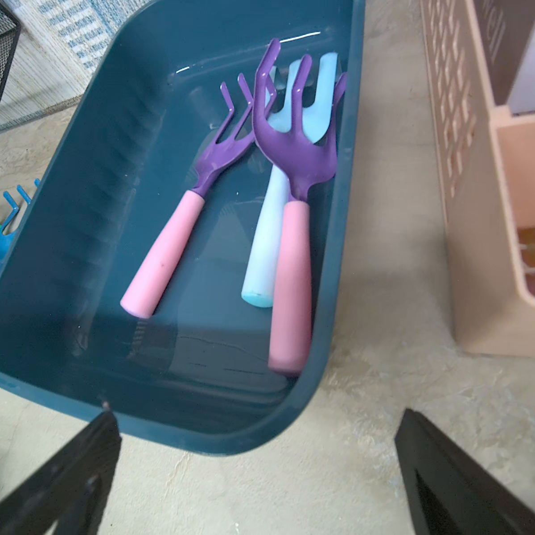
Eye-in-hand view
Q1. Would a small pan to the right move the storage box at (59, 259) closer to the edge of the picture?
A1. Yes.

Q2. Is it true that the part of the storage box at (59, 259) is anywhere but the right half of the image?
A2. Yes.

